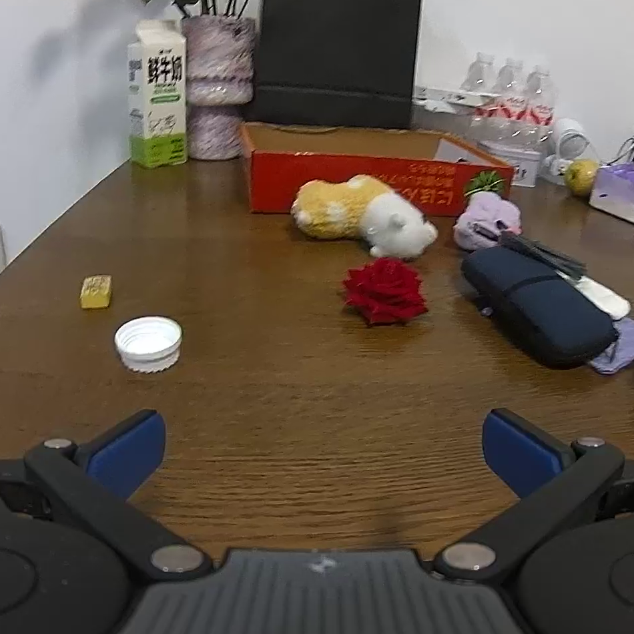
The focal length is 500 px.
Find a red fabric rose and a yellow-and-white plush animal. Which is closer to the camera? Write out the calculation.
Red fabric rose: at (380, 289), depth ≈ 34.6 cm
Yellow-and-white plush animal: at (362, 205), depth ≈ 47.4 cm
Depths: 34.6 < 47.4
Closer: red fabric rose
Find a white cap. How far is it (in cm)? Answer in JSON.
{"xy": [147, 344], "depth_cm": 28.3}
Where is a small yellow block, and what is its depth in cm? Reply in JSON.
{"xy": [95, 295], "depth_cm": 33.9}
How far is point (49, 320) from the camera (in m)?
0.324
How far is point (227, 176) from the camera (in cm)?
69.8
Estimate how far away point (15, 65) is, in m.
0.769
